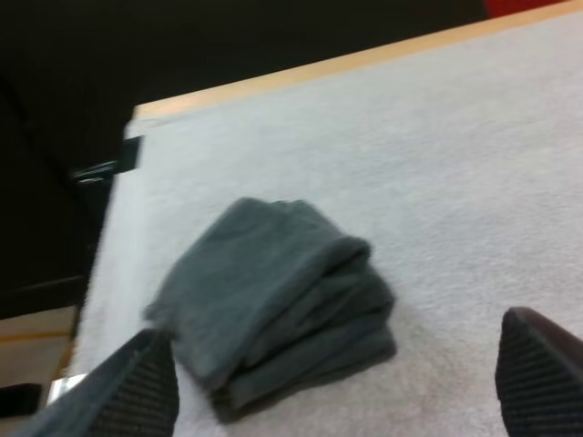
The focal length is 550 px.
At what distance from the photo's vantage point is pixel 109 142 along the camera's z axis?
40.35 inches

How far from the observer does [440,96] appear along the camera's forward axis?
65.1cm

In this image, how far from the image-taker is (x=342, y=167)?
1.923 ft

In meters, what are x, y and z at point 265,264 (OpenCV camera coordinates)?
(-0.028, 0.027, 0.414)

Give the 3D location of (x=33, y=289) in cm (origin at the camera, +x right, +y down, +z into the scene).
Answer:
(-63.7, 14.5, 132.0)

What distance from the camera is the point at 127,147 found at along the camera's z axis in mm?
690

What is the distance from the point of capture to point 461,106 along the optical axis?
0.627 meters

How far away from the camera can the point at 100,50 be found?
0.908 meters

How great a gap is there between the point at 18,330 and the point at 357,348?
3.868 ft

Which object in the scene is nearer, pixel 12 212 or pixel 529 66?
pixel 529 66

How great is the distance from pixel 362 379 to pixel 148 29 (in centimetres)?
70.5

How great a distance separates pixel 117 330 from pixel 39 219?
83.8 centimetres

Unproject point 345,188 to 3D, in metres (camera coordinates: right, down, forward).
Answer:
(0.043, -0.041, 0.560)

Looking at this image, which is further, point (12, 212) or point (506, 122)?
point (12, 212)

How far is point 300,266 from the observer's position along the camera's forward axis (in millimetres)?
392

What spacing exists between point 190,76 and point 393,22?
1.121ft

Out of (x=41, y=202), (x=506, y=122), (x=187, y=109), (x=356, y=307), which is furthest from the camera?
(x=41, y=202)

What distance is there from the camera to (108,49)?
906 millimetres

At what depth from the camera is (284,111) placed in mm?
685

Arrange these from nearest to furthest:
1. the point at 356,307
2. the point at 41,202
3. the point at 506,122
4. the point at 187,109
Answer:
the point at 356,307, the point at 506,122, the point at 187,109, the point at 41,202

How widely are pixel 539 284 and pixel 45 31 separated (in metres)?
0.834

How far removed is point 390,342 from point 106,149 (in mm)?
794
